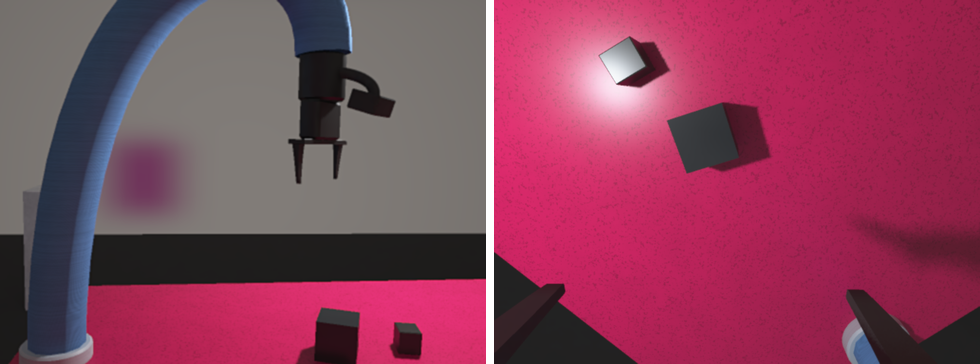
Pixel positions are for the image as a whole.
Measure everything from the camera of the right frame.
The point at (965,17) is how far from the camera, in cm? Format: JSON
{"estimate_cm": 28.9}
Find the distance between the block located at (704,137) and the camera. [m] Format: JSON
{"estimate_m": 0.268}
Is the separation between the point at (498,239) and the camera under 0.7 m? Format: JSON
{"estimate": true}
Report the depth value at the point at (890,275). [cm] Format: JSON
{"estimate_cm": 37.7}
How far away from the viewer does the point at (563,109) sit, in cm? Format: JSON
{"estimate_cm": 31.3}
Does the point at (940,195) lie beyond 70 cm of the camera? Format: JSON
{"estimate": false}
